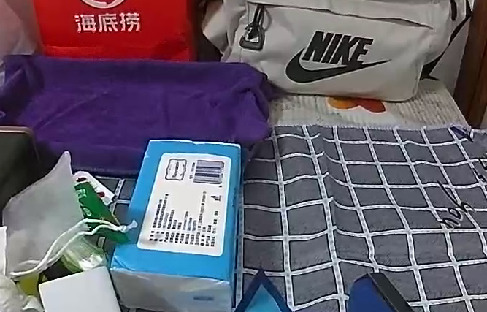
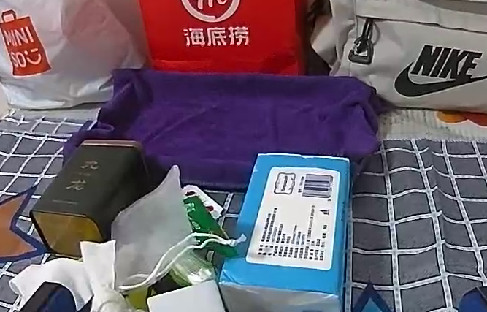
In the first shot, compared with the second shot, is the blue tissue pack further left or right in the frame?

left

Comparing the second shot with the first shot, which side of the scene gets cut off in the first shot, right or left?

left

